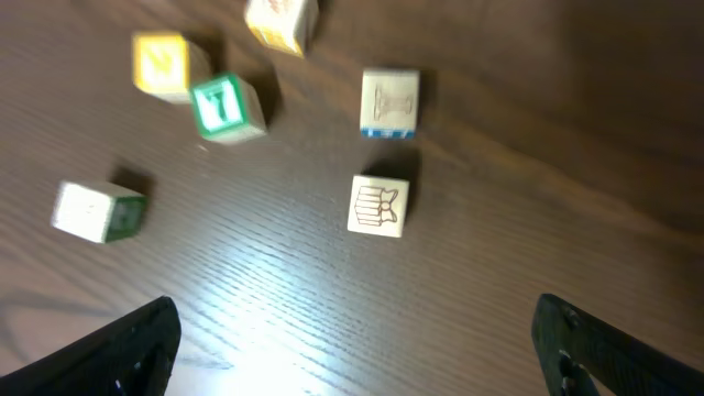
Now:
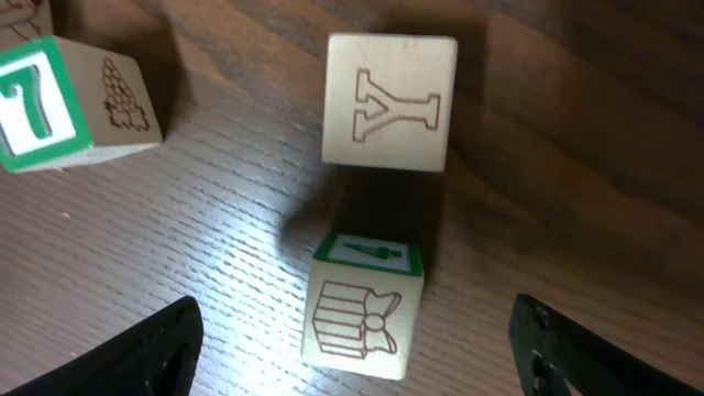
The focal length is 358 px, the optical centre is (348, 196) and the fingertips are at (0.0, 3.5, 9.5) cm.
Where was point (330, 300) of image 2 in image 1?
[363, 195]
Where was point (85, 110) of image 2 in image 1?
[246, 108]
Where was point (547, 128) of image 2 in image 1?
[469, 119]
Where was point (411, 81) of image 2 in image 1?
[399, 91]
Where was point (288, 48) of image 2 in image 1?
[337, 83]
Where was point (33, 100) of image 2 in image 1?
[221, 104]
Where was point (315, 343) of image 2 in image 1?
[355, 219]
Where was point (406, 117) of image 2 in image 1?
[397, 107]
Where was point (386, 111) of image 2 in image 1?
[388, 105]
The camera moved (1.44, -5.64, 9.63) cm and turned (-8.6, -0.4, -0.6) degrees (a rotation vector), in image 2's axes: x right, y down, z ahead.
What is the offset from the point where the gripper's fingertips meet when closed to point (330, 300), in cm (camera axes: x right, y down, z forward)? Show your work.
In image 1: (363, 195)
Lens distortion: small
With the camera's turn undone = (363, 195) rotated by (8.6, 0.4, 0.6) degrees = (366, 141)
Disparity in y = 141 - 300 = -159 px
Pixels from centre = 141 - 196 = -55 px
Depth = (focal length * move down - pixels from centre * move ahead) / disparity = (358 * (-5.64) - (-55) * 9.63) / (-159) = (-2019.12 - (-529.65)) / (-159) = -1489.47 / (-159) = 9.4 cm
Right of the camera = (x - centre x) * depth / focal length = (330 - 348) * 9.4 / 358 = -0.5 cm
Down from the camera = (y - centre y) * depth / focal length = (300 - 196) * 9.4 / 358 = 2.7 cm
From the fingertips = (right, down, depth) - fingertips = (-0.5, 2.7, 9.4) - (0.0, 3.5, 9.5) = (-0.5, -0.8, -0.1) cm
Between the fingers? yes
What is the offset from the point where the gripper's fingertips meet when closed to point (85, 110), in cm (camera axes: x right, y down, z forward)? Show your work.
In image 1: (246, 108)
Lens distortion: small
With the camera's turn undone = (246, 108) rotated by (8.6, 0.4, 0.6) degrees = (245, 47)
Disparity in x = 245 - 85 = 160 px
Pixels from centre = 245 - 348 = -103 px
Depth = (focal length * move right - pixels from centre * move ahead) / disparity = (358 * 1.44 - (-103) * 9.63) / 160 = (515.52 - (-991.89)) / 160 = 1507.41 / 160 = 9.4 cm
Right of the camera = (x - centre x) * depth / focal length = (85 - 348) * 9.4 / 358 = -6.9 cm
Down from the camera = (y - centre y) * depth / focal length = (110 - 196) * 9.4 / 358 = -2.3 cm
From the fingertips = (right, down, depth) - fingertips = (-6.9, -2.3, 9.4) - (0.0, 3.5, 9.5) = (-6.9, -5.8, -0.1) cm
Between the fingers? no
